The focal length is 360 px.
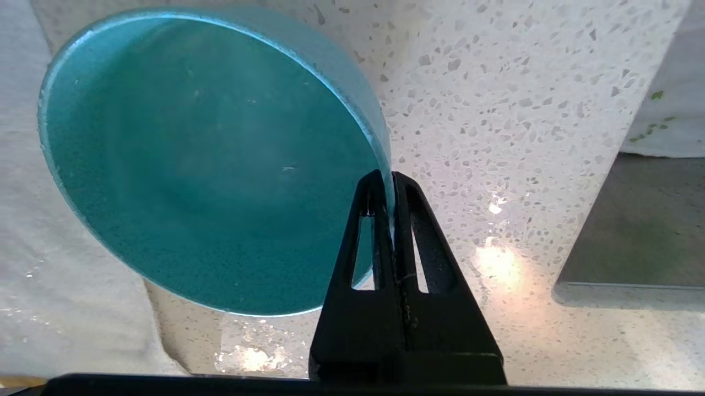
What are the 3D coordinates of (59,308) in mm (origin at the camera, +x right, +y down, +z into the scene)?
(-203, 76, 240)

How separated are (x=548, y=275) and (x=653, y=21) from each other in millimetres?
149

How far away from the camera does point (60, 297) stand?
23.2 centimetres

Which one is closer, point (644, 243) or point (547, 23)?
point (547, 23)

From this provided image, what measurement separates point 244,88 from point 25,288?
20.9 centimetres

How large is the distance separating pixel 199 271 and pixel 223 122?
0.07 meters

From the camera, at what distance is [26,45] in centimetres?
15.0

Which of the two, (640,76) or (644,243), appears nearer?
(640,76)

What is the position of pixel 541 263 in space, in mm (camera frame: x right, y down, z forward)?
(118, 42, 223)

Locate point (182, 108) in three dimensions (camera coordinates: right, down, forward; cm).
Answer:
(-7.2, -3.7, 14.7)

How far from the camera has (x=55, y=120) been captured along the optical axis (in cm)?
11.4

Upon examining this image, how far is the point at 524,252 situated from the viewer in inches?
8.61

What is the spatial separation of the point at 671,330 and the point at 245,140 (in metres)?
0.32

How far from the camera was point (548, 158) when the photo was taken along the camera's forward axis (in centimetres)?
18.3

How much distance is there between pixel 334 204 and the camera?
166 mm

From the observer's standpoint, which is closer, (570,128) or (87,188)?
(87,188)

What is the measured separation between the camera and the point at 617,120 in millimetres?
170

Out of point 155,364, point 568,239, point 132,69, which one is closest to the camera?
point 132,69

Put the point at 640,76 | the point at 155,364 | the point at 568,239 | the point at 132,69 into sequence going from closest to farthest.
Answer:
the point at 132,69, the point at 640,76, the point at 568,239, the point at 155,364

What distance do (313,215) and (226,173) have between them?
0.05 metres

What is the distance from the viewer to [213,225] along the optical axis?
0.17 m

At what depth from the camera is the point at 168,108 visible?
144 millimetres

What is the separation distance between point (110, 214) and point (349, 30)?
0.12 metres
